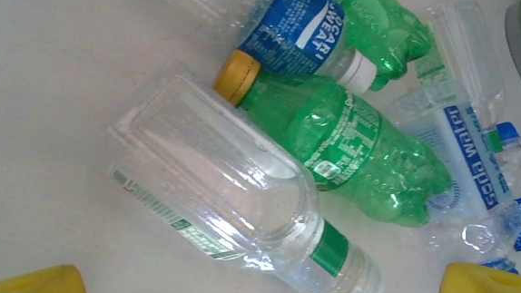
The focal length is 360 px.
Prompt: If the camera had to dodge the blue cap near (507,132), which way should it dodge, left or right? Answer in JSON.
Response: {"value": "left"}

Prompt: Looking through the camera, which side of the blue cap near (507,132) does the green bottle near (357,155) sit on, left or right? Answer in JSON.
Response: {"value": "left"}

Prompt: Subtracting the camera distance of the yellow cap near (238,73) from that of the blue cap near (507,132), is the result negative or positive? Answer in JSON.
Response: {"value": "positive"}

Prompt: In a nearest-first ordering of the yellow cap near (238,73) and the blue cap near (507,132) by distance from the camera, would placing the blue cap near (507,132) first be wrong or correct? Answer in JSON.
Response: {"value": "wrong"}

